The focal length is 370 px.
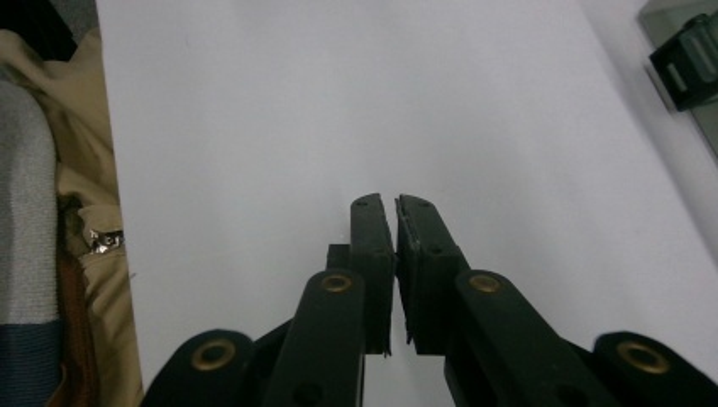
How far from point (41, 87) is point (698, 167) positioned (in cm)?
34.0

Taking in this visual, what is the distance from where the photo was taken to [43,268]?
182 millimetres

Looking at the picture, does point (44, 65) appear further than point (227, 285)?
Yes

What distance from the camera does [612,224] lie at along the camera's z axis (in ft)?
0.46

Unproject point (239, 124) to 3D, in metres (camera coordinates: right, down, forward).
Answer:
(-0.049, -0.032, 0.150)

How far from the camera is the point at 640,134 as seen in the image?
0.491 feet

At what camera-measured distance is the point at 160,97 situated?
6.06 inches

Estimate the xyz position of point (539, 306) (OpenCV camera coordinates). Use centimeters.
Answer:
(6.5, 3.7, 13.1)

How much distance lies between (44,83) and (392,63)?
0.697 ft

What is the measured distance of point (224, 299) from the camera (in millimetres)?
132

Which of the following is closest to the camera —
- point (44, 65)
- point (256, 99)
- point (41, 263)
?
point (256, 99)

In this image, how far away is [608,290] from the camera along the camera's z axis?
133 millimetres

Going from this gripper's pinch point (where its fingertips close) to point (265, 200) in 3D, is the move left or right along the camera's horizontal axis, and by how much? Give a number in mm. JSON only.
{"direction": "left", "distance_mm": 45}

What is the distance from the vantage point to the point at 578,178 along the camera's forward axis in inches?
5.68

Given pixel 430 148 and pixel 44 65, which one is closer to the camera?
pixel 430 148

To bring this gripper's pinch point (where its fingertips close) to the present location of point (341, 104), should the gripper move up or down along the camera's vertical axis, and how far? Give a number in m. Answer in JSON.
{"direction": "up", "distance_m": 0.047}

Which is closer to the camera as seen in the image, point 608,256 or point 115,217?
point 608,256

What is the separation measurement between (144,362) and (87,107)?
0.17 metres

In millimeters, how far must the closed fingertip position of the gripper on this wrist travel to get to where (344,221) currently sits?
31

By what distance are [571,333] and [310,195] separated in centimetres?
10.6

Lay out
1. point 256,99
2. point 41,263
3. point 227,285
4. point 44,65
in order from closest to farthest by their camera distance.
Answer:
point 227,285, point 256,99, point 41,263, point 44,65

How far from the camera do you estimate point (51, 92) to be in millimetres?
221

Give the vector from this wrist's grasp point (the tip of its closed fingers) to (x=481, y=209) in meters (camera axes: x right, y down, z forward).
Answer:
(0.038, -0.004, 0.029)

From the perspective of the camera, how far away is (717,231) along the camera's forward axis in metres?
0.14

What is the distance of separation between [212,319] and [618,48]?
202mm

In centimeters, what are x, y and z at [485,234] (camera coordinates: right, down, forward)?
(4.8, 1.2, 13.8)

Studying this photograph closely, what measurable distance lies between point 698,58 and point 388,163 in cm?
11.8
